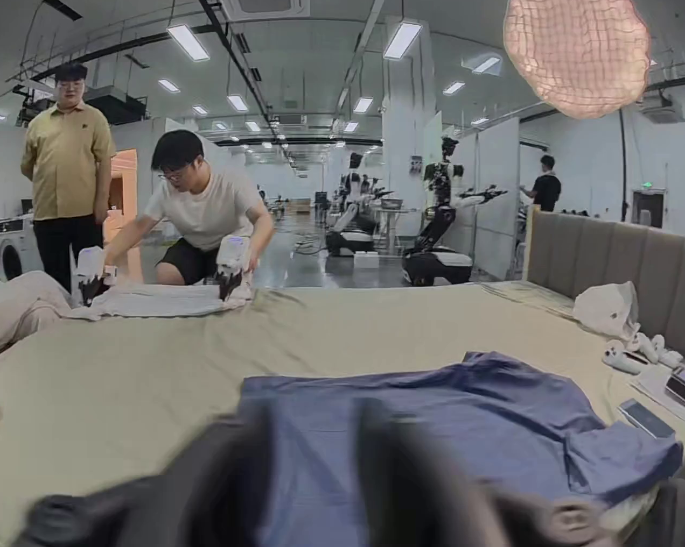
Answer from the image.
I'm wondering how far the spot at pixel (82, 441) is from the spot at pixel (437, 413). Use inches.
23.8
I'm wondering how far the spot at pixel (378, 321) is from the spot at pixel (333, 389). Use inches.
15.0
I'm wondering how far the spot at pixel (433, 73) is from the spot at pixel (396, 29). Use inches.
98.6
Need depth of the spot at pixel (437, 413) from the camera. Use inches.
19.2
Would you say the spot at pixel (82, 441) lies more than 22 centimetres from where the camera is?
yes
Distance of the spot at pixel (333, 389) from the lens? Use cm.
55.2
